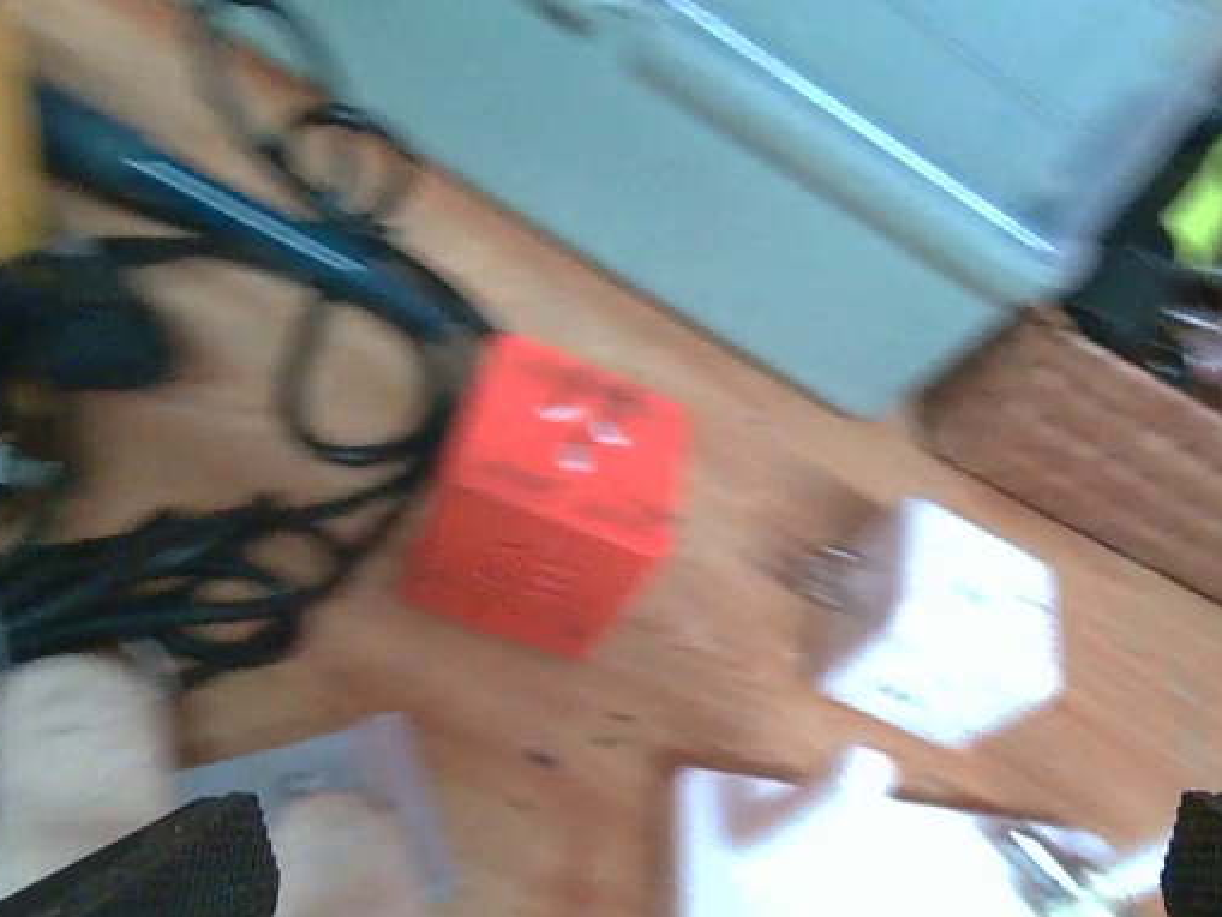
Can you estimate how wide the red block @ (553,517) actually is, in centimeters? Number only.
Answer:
6.1
